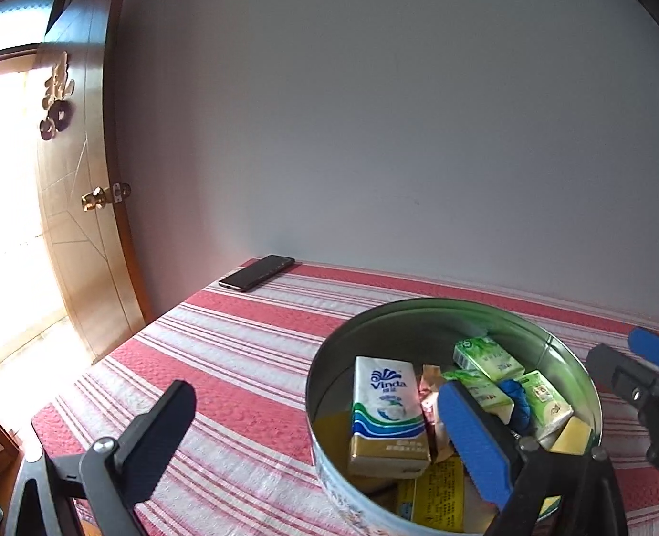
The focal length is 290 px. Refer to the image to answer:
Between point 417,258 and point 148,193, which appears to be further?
point 148,193

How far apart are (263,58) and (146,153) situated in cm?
44.4

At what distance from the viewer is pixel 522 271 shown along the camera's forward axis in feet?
1.513

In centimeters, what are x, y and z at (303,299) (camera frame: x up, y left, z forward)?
(-5.0, 4.2, 46.5)

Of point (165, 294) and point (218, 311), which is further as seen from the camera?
point (165, 294)

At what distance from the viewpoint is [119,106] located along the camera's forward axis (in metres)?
0.652

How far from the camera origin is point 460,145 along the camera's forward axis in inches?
16.97

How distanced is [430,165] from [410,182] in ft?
0.162

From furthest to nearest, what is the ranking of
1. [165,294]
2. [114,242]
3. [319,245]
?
[165,294]
[114,242]
[319,245]

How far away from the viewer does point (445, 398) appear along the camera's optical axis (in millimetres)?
100

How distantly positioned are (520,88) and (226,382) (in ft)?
2.034

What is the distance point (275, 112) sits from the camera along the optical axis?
1.719 feet

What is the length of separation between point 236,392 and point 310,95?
50.9 cm

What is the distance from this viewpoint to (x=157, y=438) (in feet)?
0.217

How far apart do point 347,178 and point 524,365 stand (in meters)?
0.420

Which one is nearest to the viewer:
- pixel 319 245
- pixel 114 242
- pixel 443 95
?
pixel 443 95

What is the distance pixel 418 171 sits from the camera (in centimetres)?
47.7

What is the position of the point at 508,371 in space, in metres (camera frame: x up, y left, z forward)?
(-0.097, -0.180, 0.238)

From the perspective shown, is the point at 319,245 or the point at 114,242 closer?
the point at 319,245

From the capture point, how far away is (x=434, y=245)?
0.513 m

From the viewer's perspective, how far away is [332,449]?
169 mm

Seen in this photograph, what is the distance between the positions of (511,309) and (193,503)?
1.631ft

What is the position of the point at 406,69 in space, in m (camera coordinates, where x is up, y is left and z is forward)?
(0.347, -0.135, 0.409)
